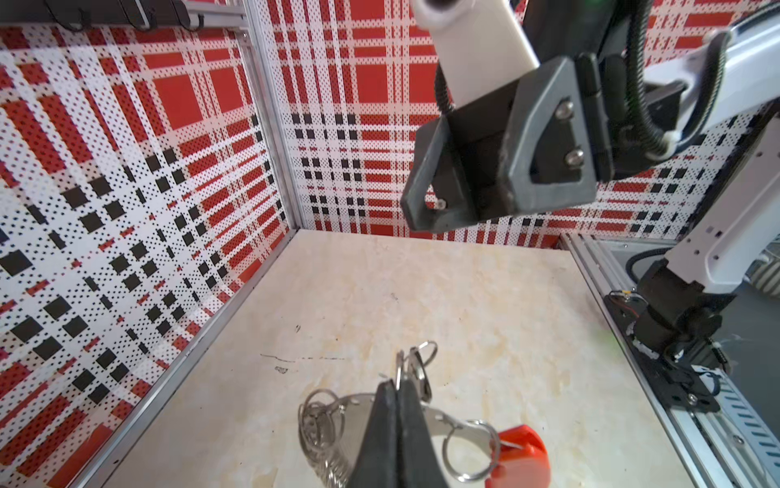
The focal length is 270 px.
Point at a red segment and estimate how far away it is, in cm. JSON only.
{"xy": [174, 88], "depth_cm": 44.3}
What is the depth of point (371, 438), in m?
0.068
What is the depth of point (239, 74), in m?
0.570
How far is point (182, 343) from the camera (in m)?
0.504
